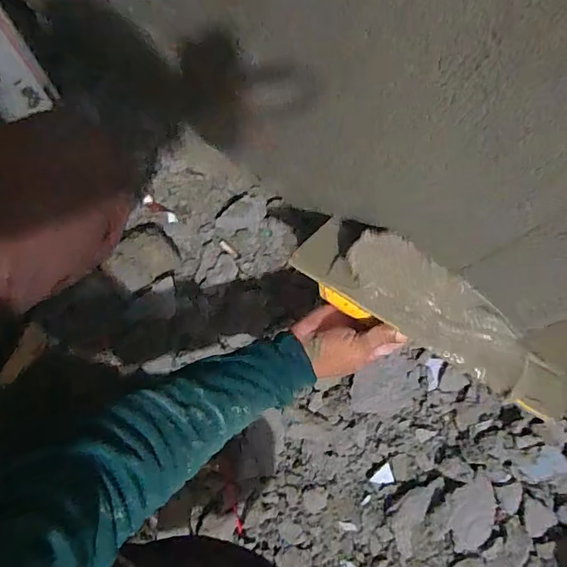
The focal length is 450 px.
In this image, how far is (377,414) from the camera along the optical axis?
0.61 m

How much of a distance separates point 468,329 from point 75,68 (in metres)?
0.69

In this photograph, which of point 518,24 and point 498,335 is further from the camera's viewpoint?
point 498,335

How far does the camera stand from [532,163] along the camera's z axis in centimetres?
24.5

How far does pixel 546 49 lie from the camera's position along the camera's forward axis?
183 mm

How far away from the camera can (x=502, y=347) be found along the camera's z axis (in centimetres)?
41.9

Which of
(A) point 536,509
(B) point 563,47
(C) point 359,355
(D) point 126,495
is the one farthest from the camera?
(A) point 536,509

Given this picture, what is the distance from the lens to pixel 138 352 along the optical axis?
0.68m

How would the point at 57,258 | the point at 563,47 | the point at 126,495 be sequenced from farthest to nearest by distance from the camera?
the point at 57,258 > the point at 126,495 > the point at 563,47

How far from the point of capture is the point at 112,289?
689 millimetres

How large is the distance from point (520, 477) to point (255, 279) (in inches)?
17.39

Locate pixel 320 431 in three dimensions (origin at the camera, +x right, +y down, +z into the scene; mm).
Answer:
(50, 198, 609)

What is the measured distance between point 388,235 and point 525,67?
257mm

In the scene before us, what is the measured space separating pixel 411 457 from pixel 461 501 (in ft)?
0.25

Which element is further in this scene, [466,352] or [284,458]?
[284,458]

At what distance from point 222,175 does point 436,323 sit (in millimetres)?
416

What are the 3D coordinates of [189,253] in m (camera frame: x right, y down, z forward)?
(-0.142, -0.046, 0.694)

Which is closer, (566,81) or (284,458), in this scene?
(566,81)

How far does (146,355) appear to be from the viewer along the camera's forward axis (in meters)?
0.68

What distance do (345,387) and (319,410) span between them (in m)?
0.05

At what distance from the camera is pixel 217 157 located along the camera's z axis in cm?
69.8

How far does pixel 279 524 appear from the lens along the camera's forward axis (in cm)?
60.4

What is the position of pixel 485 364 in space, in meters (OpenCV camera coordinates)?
(0.194, 0.077, 0.425)
